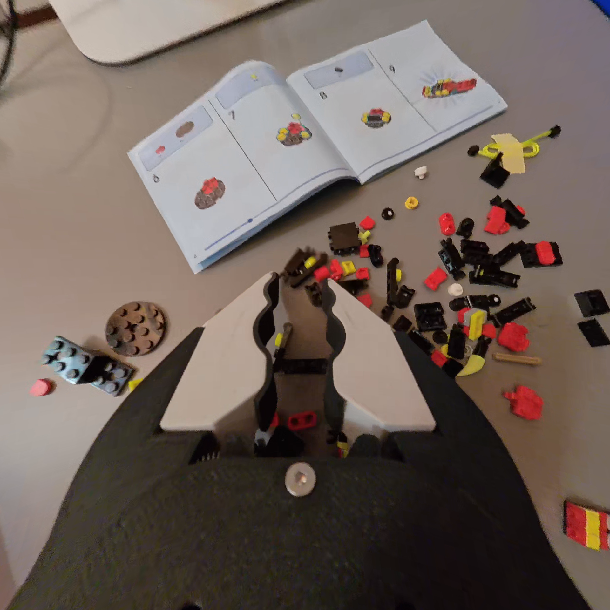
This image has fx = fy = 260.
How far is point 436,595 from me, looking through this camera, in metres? 0.038 metres
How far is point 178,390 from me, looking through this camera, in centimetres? 7.2 centimetres
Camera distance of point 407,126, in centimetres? 18.7 centimetres
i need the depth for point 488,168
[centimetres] 17.4 centimetres
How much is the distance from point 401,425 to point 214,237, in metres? 0.138 metres
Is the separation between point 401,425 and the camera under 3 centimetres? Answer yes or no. no
